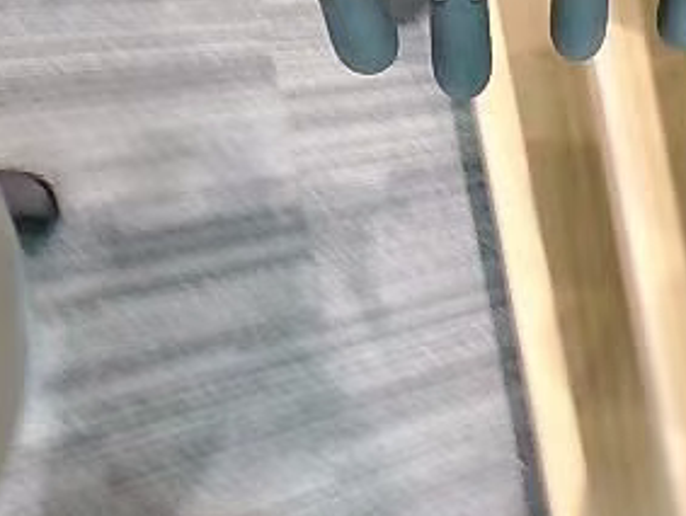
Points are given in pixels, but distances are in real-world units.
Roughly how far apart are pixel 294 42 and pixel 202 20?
0.068 meters

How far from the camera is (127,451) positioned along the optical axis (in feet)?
1.900

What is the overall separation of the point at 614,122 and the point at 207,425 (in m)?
0.381

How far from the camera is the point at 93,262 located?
1.863 ft

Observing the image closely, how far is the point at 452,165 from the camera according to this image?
619 mm

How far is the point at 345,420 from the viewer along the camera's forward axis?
61.0cm

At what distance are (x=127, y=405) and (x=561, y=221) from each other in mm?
335

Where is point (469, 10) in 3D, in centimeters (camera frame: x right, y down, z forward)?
(2.7, -5.4, 15.3)

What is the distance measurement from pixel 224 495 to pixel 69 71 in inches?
12.77

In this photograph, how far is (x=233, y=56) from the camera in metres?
0.577

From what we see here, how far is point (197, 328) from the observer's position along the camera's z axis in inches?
22.99

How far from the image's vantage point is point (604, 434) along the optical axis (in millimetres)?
544

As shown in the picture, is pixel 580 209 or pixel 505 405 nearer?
pixel 580 209

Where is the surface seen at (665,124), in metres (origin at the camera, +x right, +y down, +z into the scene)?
(0.162, -0.067, 0.343)

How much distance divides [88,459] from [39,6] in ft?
1.034

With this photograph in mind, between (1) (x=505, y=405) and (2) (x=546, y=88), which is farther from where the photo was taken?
(1) (x=505, y=405)

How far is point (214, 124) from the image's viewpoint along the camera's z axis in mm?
578

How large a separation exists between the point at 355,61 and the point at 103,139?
1.430ft

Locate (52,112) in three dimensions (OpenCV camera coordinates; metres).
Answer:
(-0.195, -0.104, 0.557)

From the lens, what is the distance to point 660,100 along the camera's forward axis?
34.1 cm
